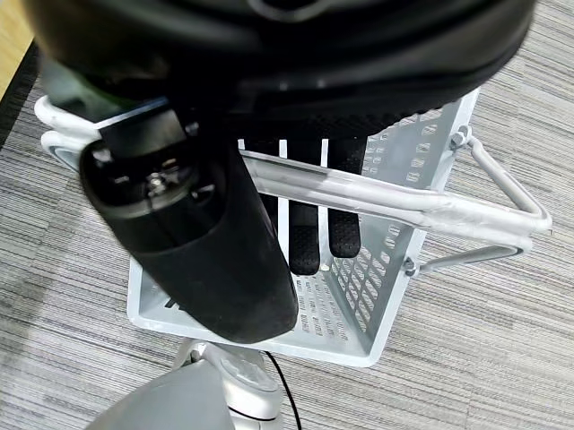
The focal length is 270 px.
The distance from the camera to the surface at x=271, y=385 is 29 cm.
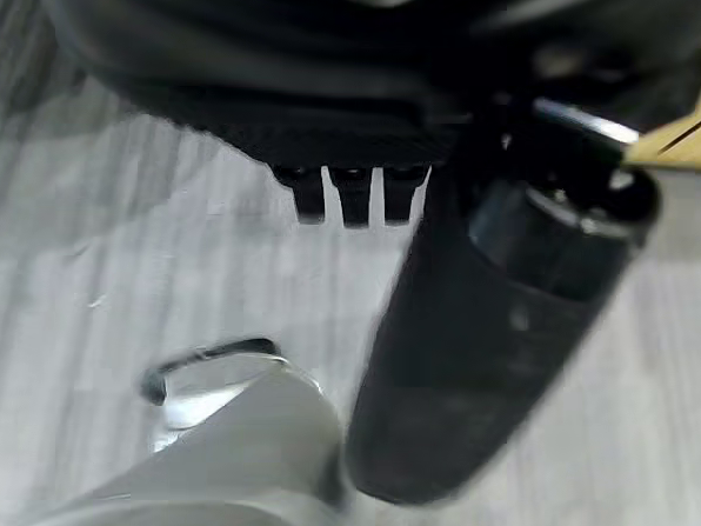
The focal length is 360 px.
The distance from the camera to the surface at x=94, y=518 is 15 cm.
